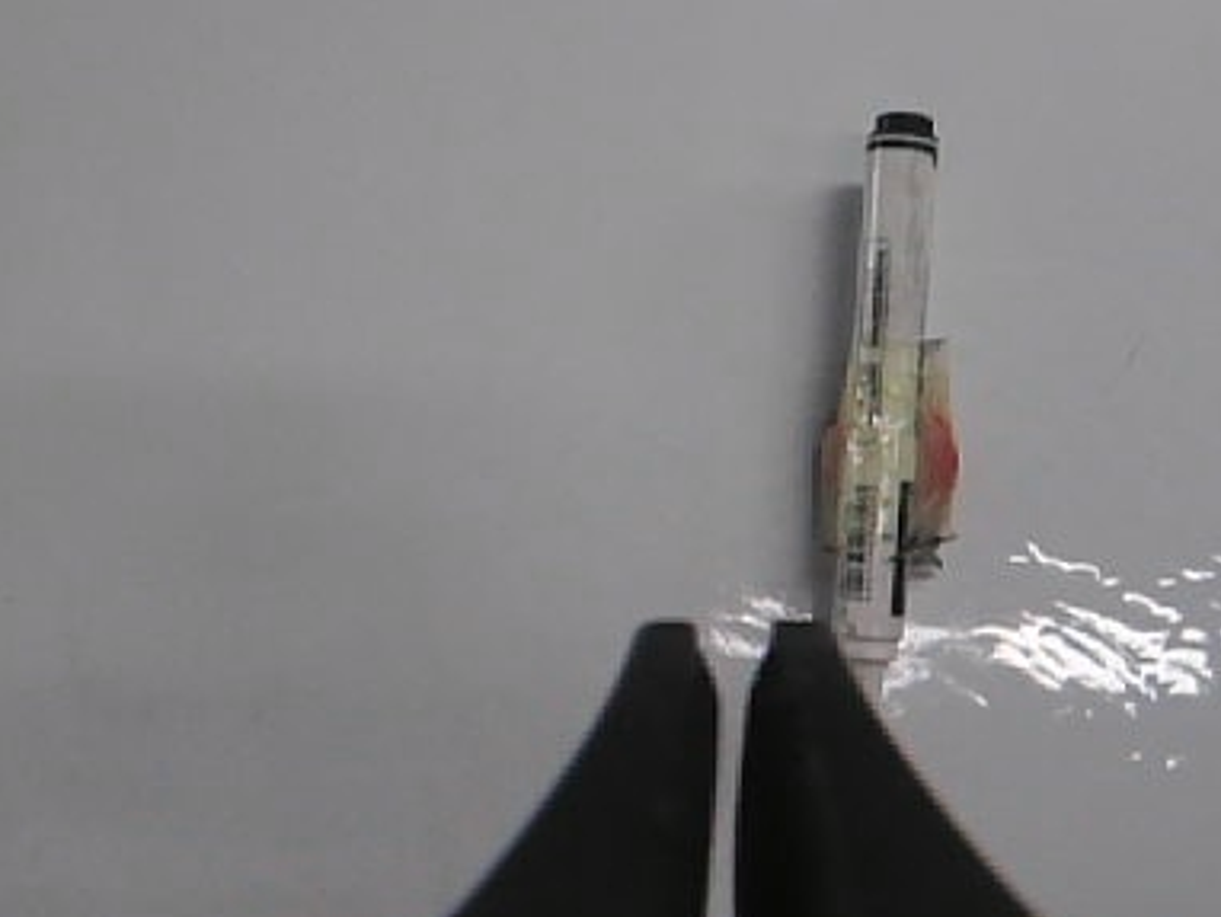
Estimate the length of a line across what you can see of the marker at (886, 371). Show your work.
Actual size ≈ 11.5 cm
Edge pixels: (886, 113), (886, 669)
Size in pixels = 669 - 113 = 556 px
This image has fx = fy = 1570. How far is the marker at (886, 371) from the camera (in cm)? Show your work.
Distance = focal length · actual size / size in pixels = 1570 · 11.5 / 556 = 32.5 cm
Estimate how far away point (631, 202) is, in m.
0.355
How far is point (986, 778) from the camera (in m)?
0.341
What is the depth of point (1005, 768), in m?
0.341
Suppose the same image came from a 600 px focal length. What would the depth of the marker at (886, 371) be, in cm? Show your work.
Distance = focal length · actual size / size in pixels = 600 · 11.5 / 556 = 12.4 cm
